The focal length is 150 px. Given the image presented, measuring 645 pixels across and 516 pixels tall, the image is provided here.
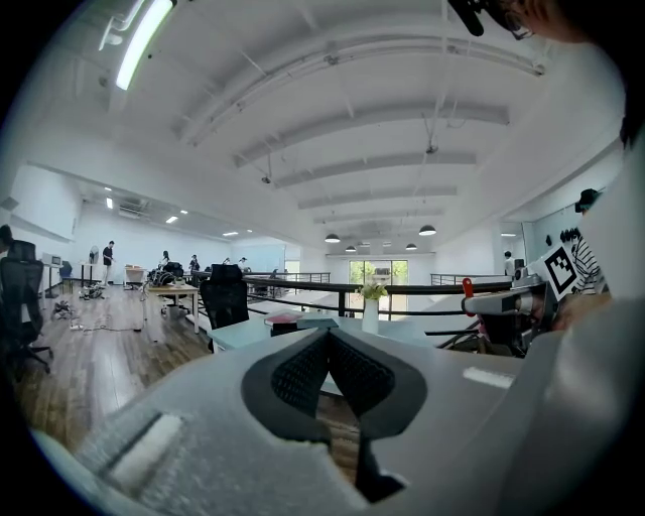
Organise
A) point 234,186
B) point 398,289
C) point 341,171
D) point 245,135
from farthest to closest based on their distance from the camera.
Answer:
point 341,171 → point 234,186 → point 245,135 → point 398,289

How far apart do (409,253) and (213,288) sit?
7.113 metres

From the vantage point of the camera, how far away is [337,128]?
87.66 inches

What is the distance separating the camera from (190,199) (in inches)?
90.93

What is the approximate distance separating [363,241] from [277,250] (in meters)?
3.993

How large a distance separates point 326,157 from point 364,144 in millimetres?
969

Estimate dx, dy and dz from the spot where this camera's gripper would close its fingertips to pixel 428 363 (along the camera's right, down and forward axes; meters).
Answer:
(0.035, -0.009, -0.062)

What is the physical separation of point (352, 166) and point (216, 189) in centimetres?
334.5

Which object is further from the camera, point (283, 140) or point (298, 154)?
point (298, 154)

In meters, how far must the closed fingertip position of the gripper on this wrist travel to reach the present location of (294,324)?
0.904

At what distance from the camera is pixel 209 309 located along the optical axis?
3.406 feet

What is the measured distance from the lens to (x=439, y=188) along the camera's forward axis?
4.013 meters

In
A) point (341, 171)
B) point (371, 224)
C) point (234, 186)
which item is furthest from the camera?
point (371, 224)

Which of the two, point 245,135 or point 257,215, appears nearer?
point 245,135

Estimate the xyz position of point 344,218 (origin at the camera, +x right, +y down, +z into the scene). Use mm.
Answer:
(778, -1585, 6238)

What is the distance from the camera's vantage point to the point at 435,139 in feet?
7.494

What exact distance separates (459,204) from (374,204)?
2996 millimetres

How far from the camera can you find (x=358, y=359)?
71 mm

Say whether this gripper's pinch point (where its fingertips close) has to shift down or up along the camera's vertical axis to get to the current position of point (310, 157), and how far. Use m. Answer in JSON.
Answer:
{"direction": "up", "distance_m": 2.446}

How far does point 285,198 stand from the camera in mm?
5143

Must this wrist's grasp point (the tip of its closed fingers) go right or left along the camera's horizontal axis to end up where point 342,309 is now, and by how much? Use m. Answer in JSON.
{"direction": "right", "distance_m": 0.146}

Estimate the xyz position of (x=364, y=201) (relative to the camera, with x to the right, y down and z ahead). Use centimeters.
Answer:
(132.9, -188.9, 497.3)

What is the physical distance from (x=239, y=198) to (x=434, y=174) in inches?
207.73

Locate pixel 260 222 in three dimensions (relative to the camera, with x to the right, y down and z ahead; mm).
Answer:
(-1881, -976, 4147)

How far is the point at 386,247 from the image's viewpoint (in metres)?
6.818

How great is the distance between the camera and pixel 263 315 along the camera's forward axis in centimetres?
116.1
